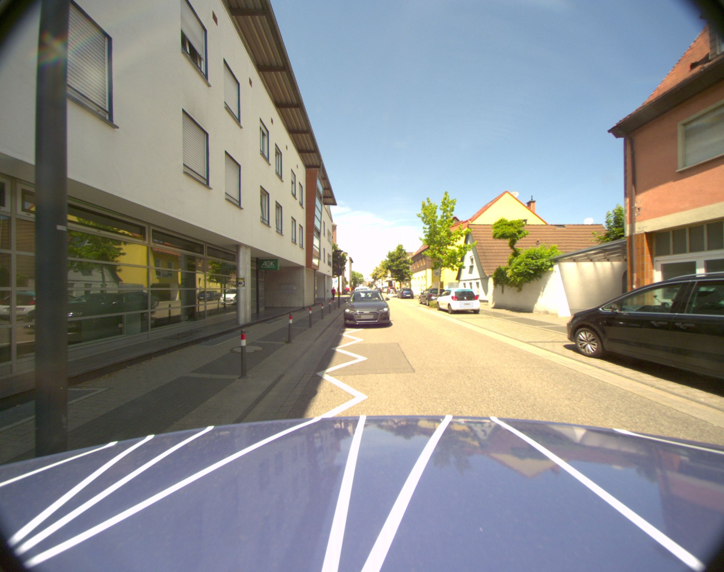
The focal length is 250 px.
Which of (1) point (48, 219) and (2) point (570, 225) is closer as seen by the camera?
(1) point (48, 219)

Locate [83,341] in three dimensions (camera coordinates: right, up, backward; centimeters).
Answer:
(-661, -125, -599)

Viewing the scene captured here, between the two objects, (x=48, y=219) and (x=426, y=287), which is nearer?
(x=48, y=219)

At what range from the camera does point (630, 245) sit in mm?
8680

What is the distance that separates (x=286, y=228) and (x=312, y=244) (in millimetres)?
4252

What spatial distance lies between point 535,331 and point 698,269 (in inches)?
171

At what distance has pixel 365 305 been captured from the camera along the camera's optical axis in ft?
34.5

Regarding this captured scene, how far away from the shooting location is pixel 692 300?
3829 mm

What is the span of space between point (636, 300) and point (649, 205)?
608 cm

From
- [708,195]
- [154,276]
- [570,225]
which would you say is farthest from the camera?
[154,276]

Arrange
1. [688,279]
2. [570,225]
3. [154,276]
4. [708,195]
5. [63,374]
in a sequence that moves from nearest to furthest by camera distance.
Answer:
[63,374] → [708,195] → [688,279] → [570,225] → [154,276]

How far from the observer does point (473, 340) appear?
8.07 m

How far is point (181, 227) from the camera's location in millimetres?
5870

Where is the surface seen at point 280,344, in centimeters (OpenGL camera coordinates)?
(-246, -164, -754)

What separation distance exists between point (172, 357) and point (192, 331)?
7.91 ft

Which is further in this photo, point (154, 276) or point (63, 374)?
point (154, 276)

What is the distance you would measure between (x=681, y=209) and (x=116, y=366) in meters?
14.4

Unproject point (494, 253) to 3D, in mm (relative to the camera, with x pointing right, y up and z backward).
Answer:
(10341, 2825, -20088)

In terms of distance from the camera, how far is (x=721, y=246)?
22.0 ft

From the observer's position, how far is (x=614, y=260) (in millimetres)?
11689

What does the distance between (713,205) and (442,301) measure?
10.4m

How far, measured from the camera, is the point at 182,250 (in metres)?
8.90

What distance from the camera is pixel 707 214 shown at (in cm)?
672
